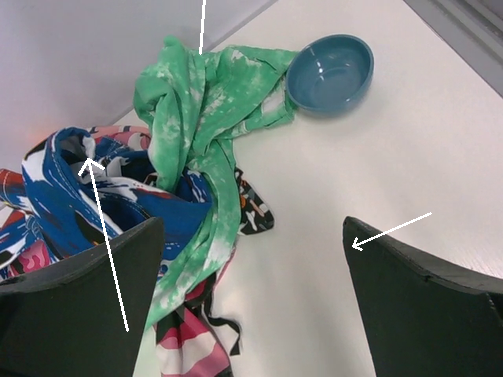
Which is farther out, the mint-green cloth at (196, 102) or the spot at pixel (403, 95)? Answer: Seen from the camera, of the mint-green cloth at (196, 102) and the spot at pixel (403, 95) the further one is the mint-green cloth at (196, 102).
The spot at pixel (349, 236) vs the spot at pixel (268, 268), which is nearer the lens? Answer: Of the spot at pixel (268, 268) and the spot at pixel (349, 236), the one nearer the lens is the spot at pixel (349, 236).
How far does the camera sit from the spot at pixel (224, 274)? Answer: The spot at pixel (224, 274) is at a depth of 42.4 cm.
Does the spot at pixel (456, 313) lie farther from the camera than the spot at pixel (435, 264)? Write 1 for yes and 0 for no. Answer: 0
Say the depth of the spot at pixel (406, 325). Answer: Along the camera's viewing axis, the spot at pixel (406, 325) is 8.7 cm out.
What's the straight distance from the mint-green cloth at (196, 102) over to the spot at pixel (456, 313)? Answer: The distance of the mint-green cloth at (196, 102) from the spot at pixel (456, 313) is about 46.3 cm.
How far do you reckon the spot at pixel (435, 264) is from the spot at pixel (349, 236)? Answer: The straight-line distance between the spot at pixel (435, 264) and the spot at pixel (349, 236) is 5.3 cm.
